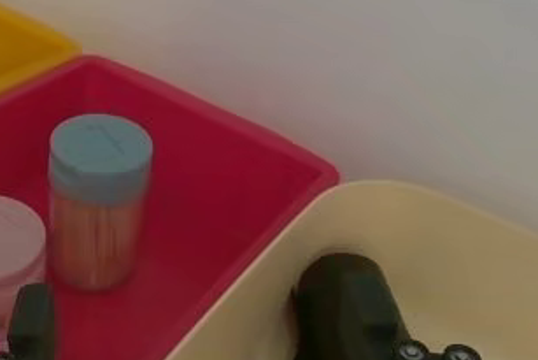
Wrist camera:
Seen from the camera, the blue lid at pixel <99, 151> lies at a depth of thirty-three centimetres.
To grasp the blue lid at pixel <99, 151>, the gripper must open about five centimetres.
